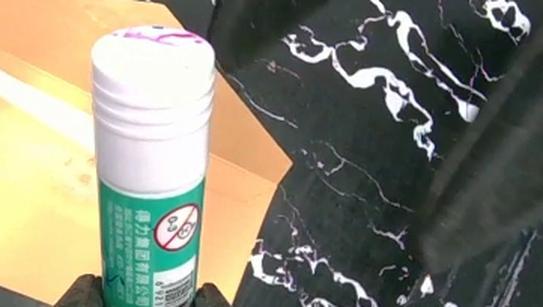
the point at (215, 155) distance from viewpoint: 37.1 centimeters
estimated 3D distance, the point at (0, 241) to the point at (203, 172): 23.6 centimeters
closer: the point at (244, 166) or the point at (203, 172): the point at (203, 172)
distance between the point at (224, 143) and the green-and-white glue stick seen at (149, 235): 26.6 centimeters
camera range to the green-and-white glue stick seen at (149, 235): 11.0 centimeters
